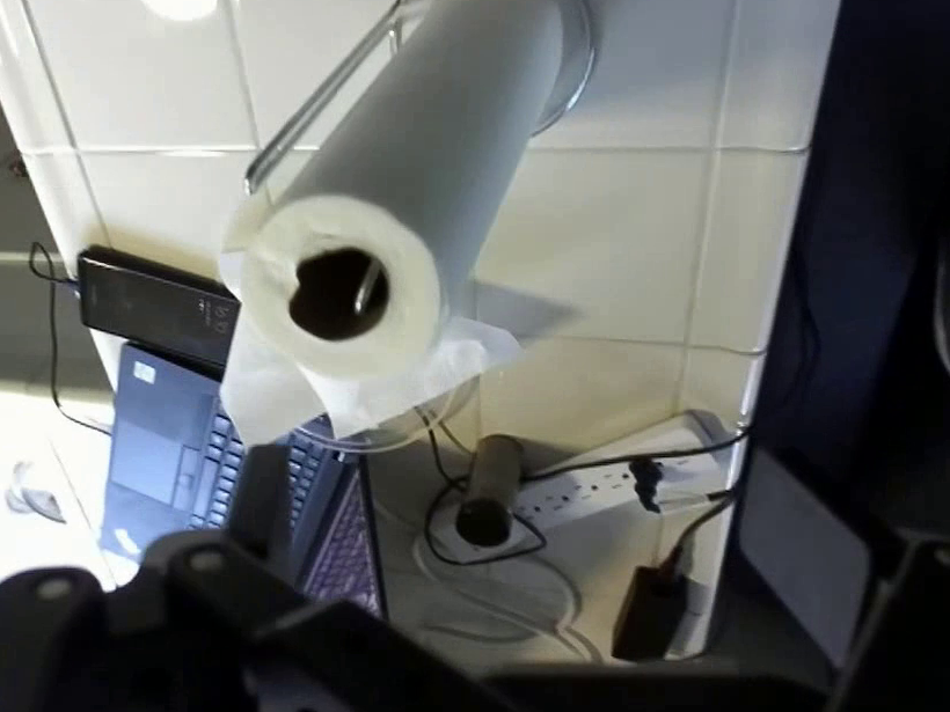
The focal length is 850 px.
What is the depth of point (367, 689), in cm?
8.4
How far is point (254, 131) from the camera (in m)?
0.608
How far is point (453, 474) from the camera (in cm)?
76.0
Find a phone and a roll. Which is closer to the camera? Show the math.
Phone: at (151, 303), depth ≈ 72.3 cm
Roll: at (363, 251), depth ≈ 31.4 cm
Depths: 31.4 < 72.3
Answer: roll
